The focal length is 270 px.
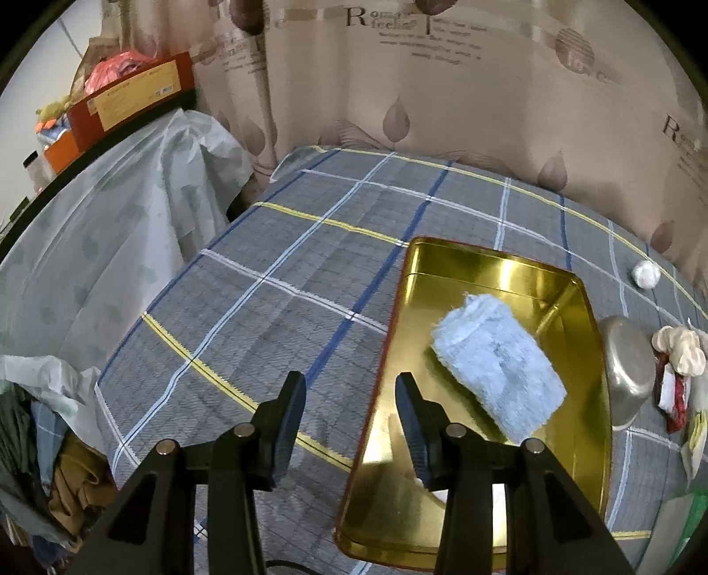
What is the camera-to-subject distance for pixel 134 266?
51.6 centimetres

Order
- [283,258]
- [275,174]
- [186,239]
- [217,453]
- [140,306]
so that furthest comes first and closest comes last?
[186,239], [140,306], [275,174], [283,258], [217,453]

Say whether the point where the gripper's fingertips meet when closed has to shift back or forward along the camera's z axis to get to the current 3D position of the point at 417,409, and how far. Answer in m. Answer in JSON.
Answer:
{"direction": "back", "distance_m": 0.041}

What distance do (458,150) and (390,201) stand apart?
19.0 centimetres

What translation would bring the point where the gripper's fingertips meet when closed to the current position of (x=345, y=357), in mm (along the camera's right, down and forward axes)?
(-3, 6, 78)

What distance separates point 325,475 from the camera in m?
0.15

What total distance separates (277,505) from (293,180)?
1.363ft

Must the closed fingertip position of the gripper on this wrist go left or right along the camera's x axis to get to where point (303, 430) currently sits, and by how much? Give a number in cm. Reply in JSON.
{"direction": "left", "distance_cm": 3.2}

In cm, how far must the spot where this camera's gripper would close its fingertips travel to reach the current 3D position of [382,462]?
7.9

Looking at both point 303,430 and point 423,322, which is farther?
point 423,322

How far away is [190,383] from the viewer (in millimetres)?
197

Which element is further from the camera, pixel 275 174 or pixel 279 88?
pixel 275 174

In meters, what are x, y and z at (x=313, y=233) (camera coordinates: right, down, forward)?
(-0.041, -0.083, 0.305)

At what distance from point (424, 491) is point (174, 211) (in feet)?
2.42

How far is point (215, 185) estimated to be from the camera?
663mm

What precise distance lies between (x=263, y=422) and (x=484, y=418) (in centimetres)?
16.1

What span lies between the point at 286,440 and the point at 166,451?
41 millimetres

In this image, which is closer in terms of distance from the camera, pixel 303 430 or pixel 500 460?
pixel 500 460

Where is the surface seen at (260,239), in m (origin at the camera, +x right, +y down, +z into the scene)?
(-0.106, -0.078, 0.305)

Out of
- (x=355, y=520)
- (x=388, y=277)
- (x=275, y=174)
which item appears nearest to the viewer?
(x=355, y=520)

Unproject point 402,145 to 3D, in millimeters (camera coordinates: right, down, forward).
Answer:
(97, -292, 431)

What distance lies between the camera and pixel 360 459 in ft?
0.41

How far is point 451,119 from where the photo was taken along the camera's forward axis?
13.54 inches

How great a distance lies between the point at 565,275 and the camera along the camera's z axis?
0.19 m

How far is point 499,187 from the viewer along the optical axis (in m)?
0.35

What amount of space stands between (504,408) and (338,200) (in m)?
0.31

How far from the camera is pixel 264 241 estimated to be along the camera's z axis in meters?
0.30
